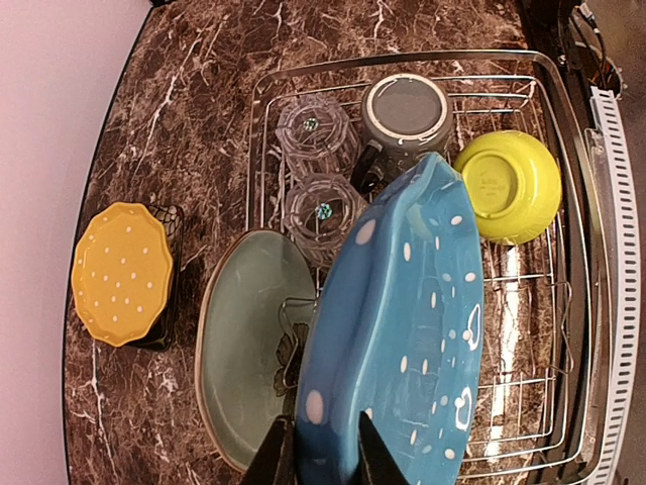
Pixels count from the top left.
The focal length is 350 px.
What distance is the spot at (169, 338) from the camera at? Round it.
About 40 centimetres.
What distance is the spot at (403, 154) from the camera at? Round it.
About 28 centimetres.
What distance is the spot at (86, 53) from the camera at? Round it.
About 49 centimetres.
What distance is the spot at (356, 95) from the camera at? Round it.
About 42 centimetres.
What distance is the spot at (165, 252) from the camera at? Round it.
About 40 centimetres.
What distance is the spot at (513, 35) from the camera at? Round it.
About 38 centimetres.
